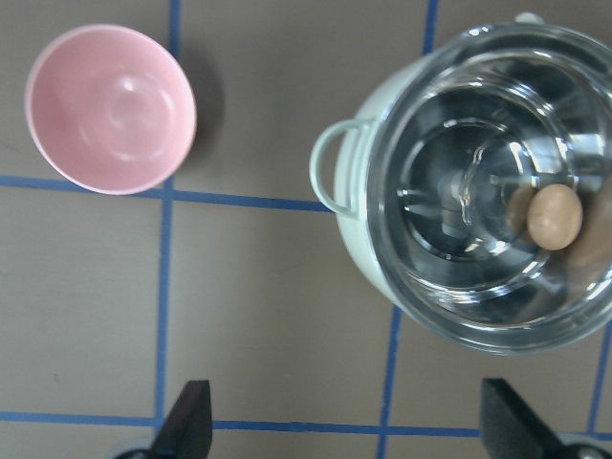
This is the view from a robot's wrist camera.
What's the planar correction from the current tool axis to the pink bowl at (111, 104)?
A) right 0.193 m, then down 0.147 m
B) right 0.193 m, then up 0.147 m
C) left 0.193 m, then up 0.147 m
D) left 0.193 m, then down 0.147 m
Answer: C)
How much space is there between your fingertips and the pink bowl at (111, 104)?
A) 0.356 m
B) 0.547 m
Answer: A)
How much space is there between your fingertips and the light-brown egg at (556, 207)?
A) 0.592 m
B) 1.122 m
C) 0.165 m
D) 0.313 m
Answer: D)
